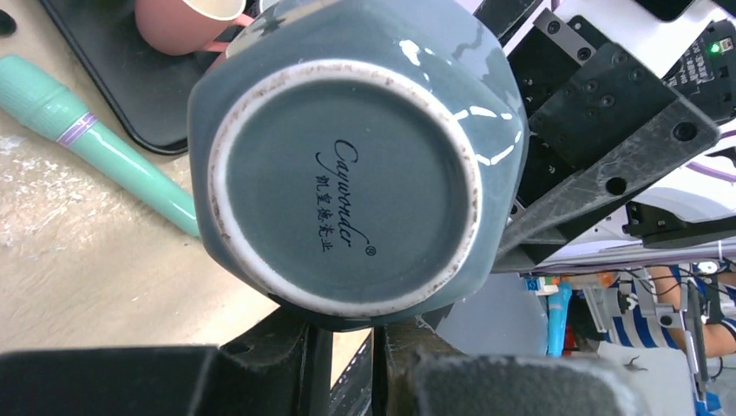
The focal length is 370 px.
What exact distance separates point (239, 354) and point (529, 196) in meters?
0.18

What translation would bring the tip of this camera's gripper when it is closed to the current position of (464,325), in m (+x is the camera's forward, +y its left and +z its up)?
(0.614, -0.194, -0.210)

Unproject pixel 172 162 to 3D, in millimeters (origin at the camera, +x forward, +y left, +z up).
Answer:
(396, 216, 52)

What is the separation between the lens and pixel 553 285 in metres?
1.07

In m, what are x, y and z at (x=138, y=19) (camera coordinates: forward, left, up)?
(0.373, 0.238, 0.194)

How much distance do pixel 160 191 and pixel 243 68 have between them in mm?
337

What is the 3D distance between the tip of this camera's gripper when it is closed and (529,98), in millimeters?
134

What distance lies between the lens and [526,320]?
100.1cm

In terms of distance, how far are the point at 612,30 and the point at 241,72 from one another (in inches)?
7.71

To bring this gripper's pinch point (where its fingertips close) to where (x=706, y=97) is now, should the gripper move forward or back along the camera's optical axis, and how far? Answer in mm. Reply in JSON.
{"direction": "forward", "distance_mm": 54}

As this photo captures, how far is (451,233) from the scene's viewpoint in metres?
0.07

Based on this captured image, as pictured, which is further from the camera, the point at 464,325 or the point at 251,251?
the point at 464,325

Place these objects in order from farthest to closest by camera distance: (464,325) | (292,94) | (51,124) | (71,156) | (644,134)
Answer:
(464,325) > (71,156) > (51,124) > (644,134) > (292,94)

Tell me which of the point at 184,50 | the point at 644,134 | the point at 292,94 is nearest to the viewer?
the point at 292,94

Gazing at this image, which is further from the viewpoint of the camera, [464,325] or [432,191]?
[464,325]

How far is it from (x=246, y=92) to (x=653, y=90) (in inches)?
6.76

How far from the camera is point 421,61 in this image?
63 mm

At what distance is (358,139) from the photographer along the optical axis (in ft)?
0.22

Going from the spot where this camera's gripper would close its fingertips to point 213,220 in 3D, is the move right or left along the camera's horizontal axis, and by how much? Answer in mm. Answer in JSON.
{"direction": "left", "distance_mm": 24}

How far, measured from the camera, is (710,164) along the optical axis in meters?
0.36

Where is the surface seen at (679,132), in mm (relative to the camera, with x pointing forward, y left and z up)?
(151, -125, 32)

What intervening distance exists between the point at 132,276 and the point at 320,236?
0.36 meters

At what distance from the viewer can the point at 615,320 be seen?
5.012 feet

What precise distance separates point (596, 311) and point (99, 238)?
5.658 feet

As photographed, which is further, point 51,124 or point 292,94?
point 51,124

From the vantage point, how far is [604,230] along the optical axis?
520 mm

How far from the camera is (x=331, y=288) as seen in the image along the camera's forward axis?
0.08 metres
